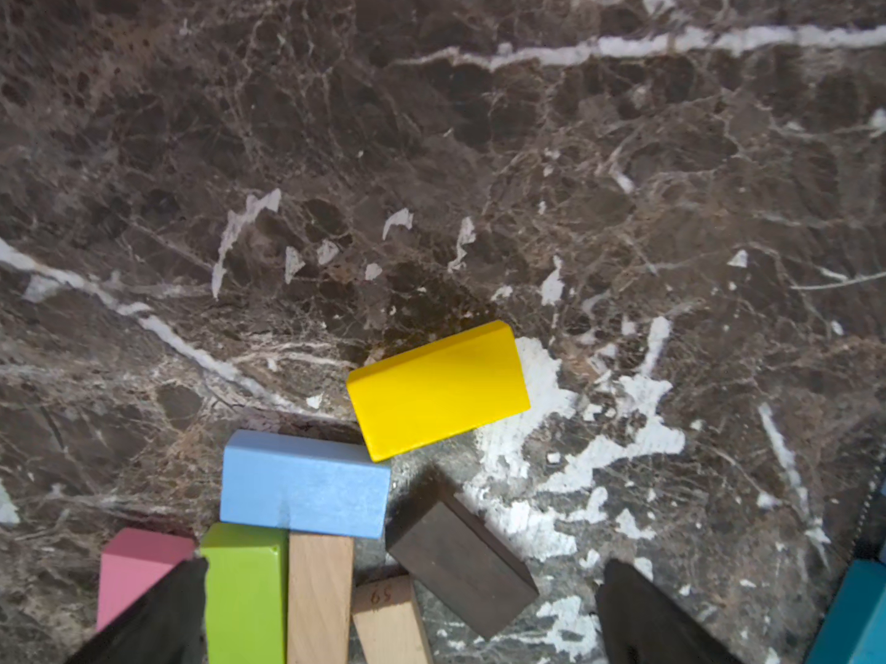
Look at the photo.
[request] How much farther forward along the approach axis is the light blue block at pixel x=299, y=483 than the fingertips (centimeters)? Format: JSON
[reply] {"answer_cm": 5.2}
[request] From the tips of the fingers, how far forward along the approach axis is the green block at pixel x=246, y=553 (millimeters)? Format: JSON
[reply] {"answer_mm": 44}
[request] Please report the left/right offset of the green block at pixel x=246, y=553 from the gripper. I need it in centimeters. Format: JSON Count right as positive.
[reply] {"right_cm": -5.9}
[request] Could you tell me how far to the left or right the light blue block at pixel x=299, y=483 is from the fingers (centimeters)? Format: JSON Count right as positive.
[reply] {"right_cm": -3.8}
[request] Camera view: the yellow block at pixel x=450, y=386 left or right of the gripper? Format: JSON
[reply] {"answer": "right"}
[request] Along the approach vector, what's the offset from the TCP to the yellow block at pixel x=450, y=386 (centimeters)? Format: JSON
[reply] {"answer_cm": 6.2}
